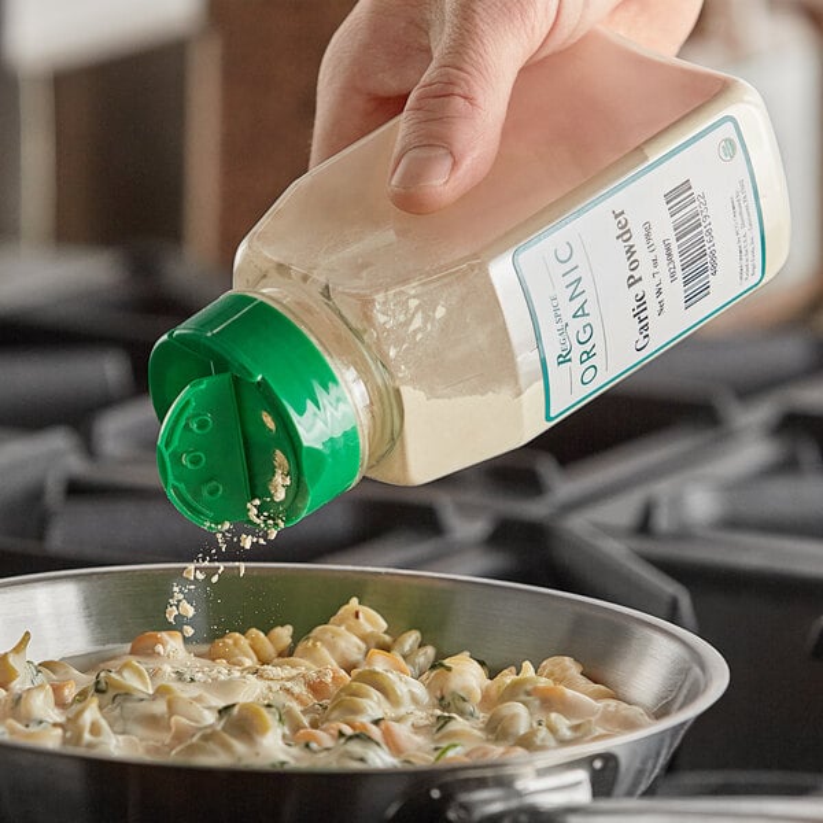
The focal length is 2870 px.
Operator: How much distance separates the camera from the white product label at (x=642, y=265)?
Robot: about 61.2 cm
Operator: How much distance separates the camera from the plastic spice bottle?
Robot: about 58.7 cm
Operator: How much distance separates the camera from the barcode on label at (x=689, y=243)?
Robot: about 62.2 cm
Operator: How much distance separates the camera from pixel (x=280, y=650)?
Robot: about 61.0 cm
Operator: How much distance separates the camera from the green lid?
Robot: about 56.6 cm
